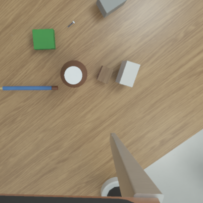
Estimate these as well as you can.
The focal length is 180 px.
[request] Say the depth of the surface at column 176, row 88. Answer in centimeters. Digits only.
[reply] 44.8
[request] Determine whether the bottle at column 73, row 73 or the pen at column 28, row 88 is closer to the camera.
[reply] bottle
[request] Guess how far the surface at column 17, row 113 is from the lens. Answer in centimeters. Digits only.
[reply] 40.9
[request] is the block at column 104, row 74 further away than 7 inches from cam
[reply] Yes.
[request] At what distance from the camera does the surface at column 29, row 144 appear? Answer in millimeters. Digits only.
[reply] 429
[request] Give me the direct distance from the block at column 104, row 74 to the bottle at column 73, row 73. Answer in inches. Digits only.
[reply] 4.7
